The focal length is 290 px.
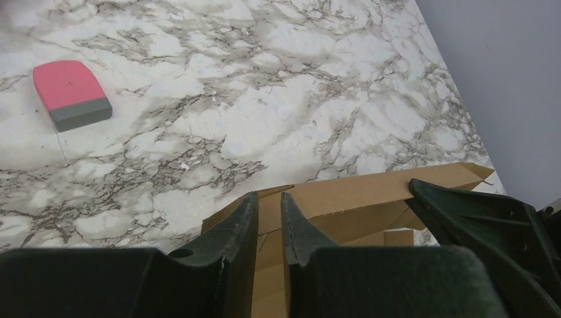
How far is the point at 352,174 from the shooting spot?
15.62 inches

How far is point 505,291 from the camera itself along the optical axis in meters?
0.172

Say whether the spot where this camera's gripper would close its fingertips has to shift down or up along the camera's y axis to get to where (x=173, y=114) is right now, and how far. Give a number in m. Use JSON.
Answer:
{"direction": "up", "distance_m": 0.067}

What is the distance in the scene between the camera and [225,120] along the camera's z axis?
1.051 ft

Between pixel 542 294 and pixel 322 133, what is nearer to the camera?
pixel 542 294

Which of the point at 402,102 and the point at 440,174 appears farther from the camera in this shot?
the point at 402,102

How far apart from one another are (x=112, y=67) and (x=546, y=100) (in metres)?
0.742

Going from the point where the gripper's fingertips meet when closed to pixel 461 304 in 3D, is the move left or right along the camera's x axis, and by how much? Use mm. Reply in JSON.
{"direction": "right", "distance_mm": 26}

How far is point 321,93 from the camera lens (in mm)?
414

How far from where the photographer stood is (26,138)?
224mm

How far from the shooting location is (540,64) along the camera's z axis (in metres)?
0.555

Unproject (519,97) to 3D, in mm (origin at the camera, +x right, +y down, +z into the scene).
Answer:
(493, -136, 591)

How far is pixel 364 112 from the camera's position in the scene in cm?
45.1

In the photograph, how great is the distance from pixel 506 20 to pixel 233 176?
25.81 inches

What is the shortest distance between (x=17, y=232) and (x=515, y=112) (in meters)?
0.807

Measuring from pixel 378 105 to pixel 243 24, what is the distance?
0.247m

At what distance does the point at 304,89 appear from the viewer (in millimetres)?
398

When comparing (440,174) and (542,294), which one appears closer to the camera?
(542,294)

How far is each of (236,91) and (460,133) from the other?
498 mm

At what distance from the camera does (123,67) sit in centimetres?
28.0

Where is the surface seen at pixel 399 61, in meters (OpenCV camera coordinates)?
(0.225, -0.195, 0.554)

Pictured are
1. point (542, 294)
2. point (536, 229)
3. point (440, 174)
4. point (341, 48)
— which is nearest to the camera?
point (542, 294)

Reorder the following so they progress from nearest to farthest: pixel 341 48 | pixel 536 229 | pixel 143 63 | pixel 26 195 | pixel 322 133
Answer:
pixel 536 229
pixel 26 195
pixel 143 63
pixel 322 133
pixel 341 48

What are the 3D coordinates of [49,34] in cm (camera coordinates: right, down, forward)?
(-21.0, -11.5, 25.5)

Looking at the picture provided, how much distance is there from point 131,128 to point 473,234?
0.954 feet

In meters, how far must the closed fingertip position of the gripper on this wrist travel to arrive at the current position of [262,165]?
0.179

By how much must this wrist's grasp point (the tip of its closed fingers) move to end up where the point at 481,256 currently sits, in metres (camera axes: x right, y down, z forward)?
(0.136, 0.042, 0.035)
